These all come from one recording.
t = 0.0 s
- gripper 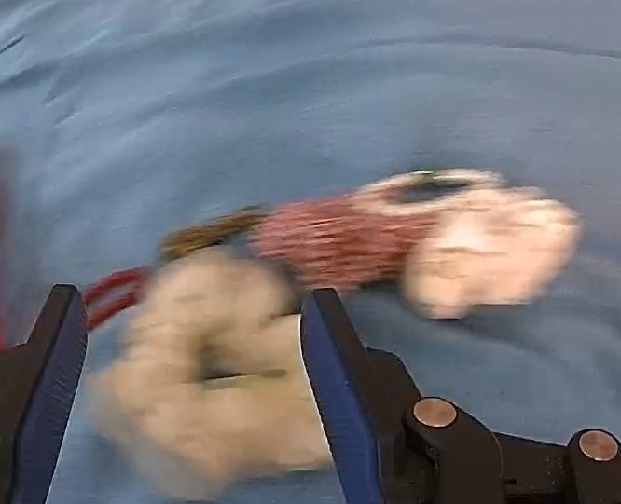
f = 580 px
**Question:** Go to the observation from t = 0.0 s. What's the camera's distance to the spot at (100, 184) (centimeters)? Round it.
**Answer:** 38 cm.

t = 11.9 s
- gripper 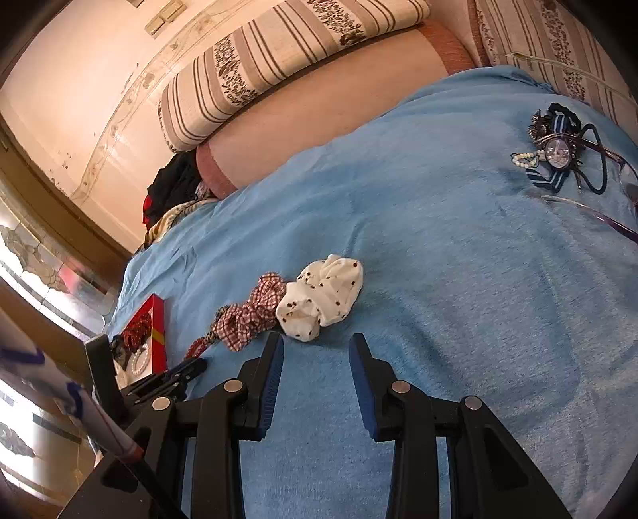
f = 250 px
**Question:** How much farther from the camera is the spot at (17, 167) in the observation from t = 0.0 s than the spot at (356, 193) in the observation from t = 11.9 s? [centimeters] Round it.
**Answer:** 12 cm.

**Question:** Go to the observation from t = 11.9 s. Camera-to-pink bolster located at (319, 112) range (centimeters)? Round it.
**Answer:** 47 cm.

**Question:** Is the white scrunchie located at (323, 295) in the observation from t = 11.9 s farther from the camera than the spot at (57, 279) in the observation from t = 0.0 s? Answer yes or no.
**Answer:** No.

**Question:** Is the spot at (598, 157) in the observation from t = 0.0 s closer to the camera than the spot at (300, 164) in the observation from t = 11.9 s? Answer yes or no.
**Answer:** Yes.

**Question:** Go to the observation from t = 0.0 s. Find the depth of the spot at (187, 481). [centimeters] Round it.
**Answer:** 25 cm.

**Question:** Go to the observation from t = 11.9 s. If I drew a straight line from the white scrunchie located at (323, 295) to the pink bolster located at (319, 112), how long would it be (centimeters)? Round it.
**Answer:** 47 cm.

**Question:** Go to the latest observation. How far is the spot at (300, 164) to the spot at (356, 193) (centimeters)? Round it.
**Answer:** 23 cm.

